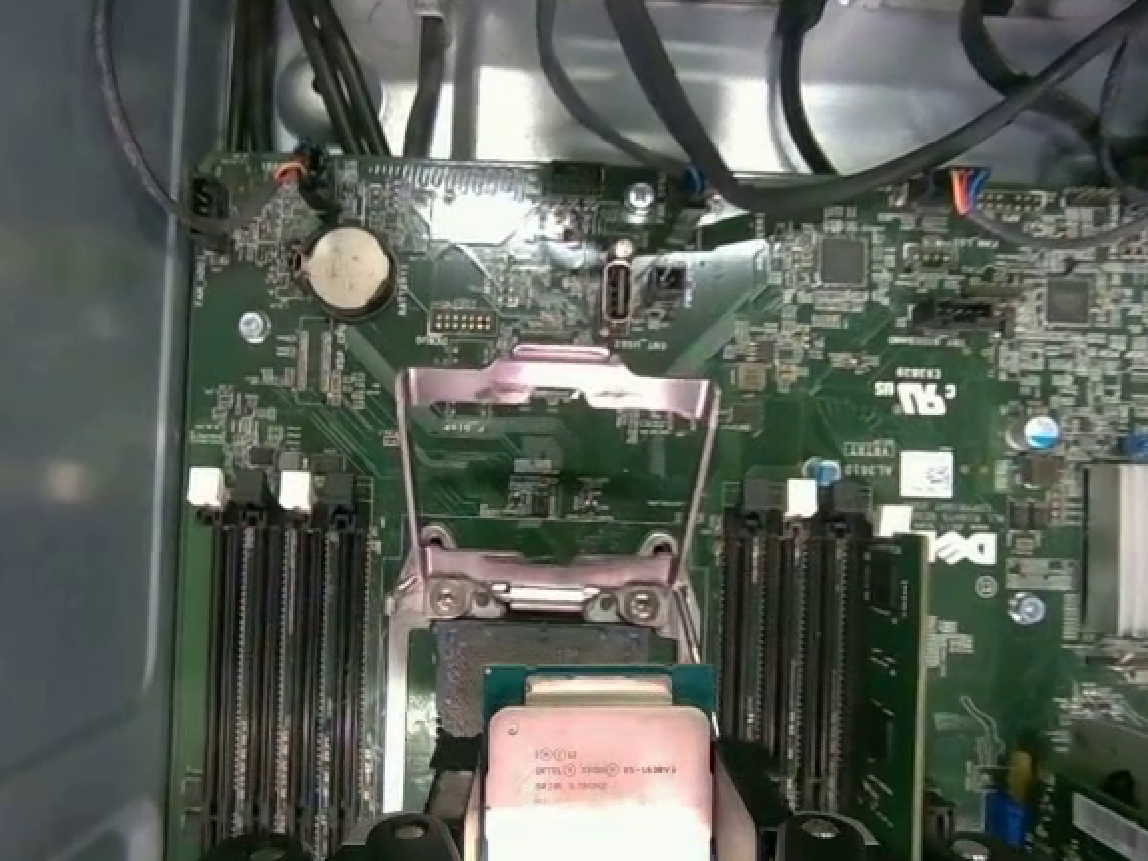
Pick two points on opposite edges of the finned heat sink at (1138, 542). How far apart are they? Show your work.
True size ≈ 4.1 cm
Endpoints: (1138, 465), (1138, 636)
Apparent size = 636 - 465 = 171 px
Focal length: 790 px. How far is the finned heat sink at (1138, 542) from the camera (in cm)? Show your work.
Distance from the camera = focal length * true size / apparent size = 790 * 4.1 / 171 = 18.9 cm
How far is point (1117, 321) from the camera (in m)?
0.199
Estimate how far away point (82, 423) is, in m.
0.156
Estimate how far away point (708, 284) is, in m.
0.198
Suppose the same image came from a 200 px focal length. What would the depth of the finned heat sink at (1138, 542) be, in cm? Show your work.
Distance from the camera = focal length * true size / apparent size = 200 * 4.1 / 171 = 4.8 cm
